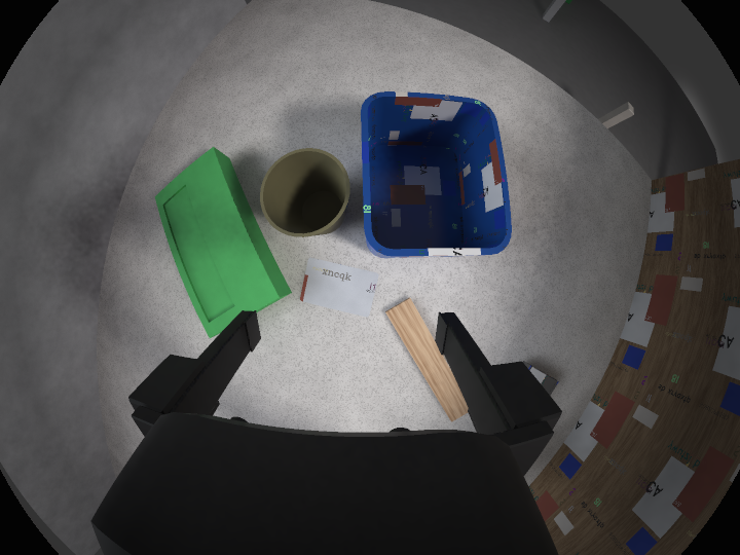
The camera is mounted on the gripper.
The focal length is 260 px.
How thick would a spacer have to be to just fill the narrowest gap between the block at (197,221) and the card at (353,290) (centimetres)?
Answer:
1.2
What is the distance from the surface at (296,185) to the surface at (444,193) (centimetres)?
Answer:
17.2
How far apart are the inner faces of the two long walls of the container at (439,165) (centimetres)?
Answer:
11.2
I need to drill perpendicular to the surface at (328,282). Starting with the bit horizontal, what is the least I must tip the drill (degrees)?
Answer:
90
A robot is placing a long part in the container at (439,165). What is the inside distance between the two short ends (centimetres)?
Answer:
13.5
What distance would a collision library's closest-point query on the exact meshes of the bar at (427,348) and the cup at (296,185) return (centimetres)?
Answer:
11.1
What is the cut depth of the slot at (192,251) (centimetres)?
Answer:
0.4
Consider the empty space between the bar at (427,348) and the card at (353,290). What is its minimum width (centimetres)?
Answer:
1.8
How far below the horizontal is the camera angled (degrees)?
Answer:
86
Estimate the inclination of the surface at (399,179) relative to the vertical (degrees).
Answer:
90
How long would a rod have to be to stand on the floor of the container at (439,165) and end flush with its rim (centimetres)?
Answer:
10.4
